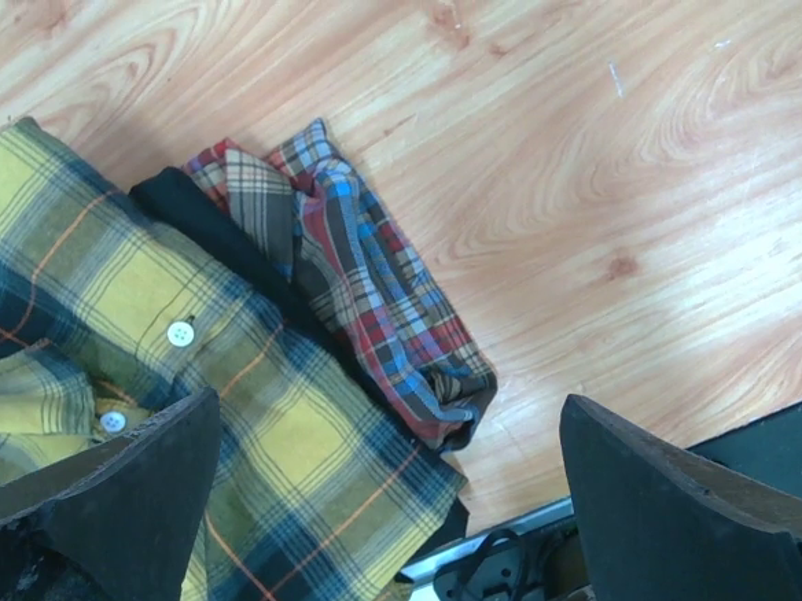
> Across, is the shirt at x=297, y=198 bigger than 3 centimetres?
Yes.
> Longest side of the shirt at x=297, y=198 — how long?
It measures roughly 19 centimetres.
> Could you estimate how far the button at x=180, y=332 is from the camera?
Estimated at 30 centimetres.
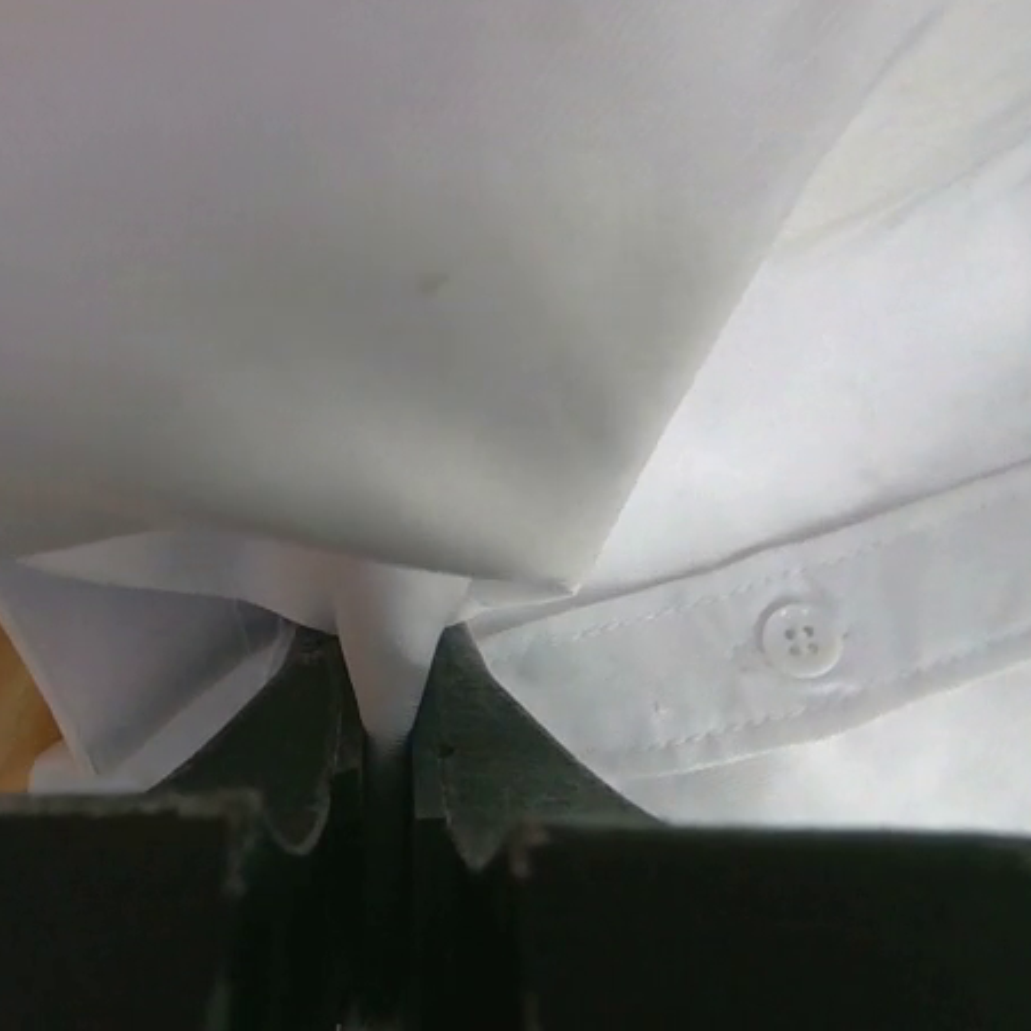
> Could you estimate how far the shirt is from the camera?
Estimated at 14 centimetres.
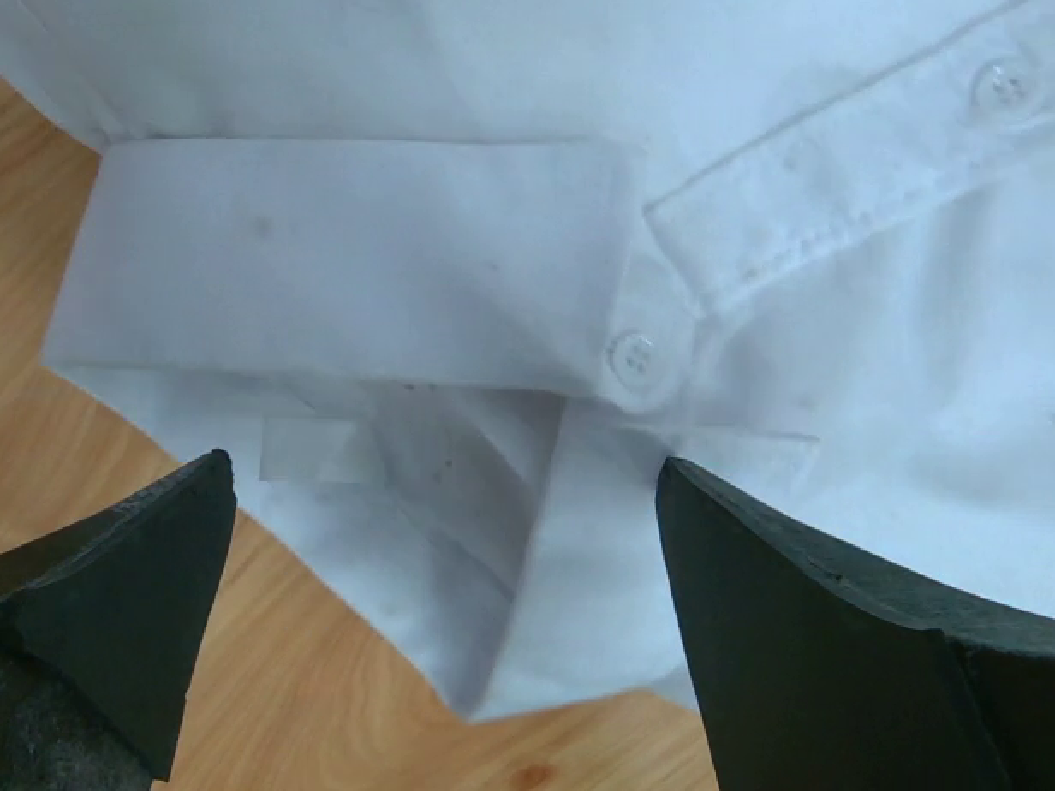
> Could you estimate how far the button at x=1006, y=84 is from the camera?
Estimated at 14 centimetres.
